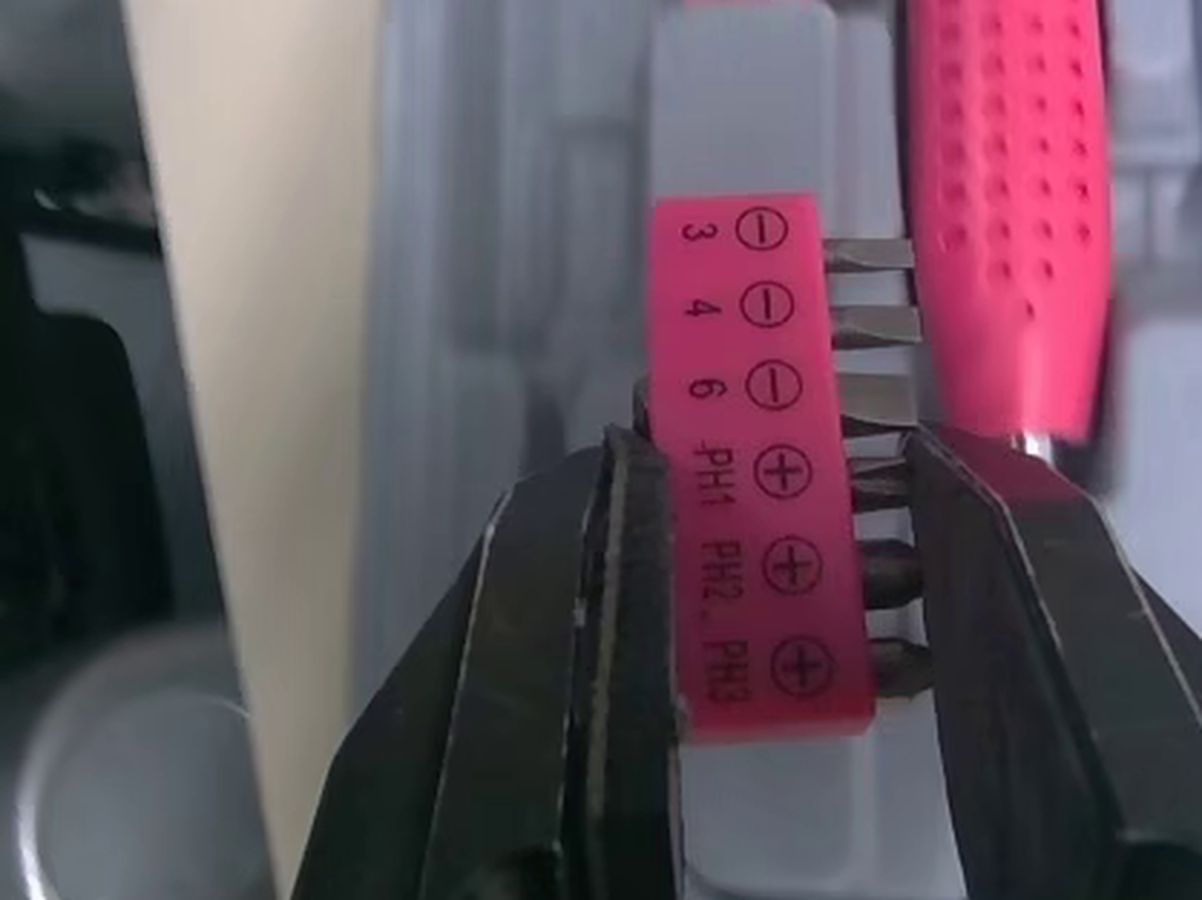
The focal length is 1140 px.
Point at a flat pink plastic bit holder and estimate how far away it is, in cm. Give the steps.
Pixel: (743, 314)
Edge pixels: (722, 197), (783, 737)
Span in the image = sqrt((783 - 722)^2 + (737 - 197)^2) = 543 px
Real span: about 4.7 cm
Depth = focal length * real span / span in the image = 1140 * 4.7 / 543 = 9.9 cm
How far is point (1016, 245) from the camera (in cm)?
11.6
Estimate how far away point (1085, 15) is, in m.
0.123
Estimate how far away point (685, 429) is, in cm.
9.6
